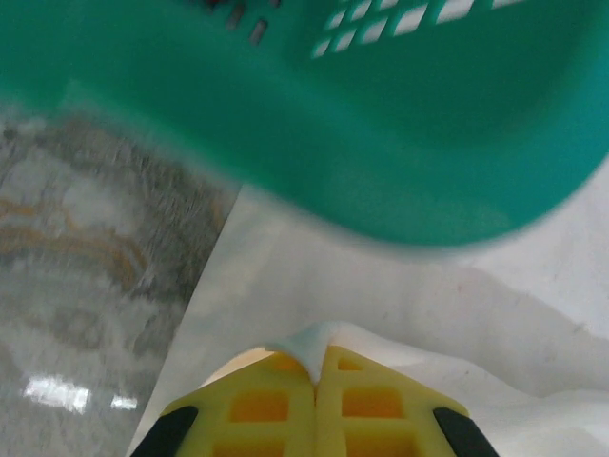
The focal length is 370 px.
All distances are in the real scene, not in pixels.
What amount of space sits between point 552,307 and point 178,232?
0.199 m

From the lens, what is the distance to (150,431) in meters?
0.057

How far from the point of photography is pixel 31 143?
0.392ft

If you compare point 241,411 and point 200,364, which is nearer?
point 241,411

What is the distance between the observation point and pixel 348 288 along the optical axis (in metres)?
0.164

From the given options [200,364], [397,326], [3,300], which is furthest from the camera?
[397,326]

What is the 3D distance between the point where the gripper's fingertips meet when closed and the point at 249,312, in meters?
0.063

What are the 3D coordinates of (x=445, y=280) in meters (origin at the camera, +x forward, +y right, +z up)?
(0.179, 0.066, -0.025)

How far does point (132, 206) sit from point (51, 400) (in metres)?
0.076

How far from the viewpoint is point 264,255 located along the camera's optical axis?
14.9cm

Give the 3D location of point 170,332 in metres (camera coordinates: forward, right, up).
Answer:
(0.142, -0.053, -0.040)

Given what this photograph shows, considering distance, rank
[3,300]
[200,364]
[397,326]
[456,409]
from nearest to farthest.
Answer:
[456,409]
[3,300]
[200,364]
[397,326]

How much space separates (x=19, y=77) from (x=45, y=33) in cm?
1.6

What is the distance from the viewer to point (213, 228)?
14.2 cm

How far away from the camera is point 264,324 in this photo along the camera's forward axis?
0.154m

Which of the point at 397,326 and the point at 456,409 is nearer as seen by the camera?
the point at 456,409

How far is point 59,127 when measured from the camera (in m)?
0.121

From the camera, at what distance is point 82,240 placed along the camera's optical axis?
0.128m

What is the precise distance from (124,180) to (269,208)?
53mm

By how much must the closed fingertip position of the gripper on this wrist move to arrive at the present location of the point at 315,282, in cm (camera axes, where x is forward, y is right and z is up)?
(6.5, 0.1, 1.3)

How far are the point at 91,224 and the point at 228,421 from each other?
0.098m

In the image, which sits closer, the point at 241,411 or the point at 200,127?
the point at 241,411

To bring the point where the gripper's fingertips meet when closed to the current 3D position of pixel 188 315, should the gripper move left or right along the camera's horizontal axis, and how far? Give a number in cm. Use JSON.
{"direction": "left", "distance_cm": 4.8}

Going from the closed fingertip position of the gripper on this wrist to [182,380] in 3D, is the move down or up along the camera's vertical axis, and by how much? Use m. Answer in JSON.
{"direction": "down", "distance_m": 0.025}

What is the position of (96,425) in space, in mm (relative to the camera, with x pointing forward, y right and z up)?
(139, -80, -74)

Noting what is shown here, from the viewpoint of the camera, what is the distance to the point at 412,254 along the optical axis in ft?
0.561

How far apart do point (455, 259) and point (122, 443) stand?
16.2cm
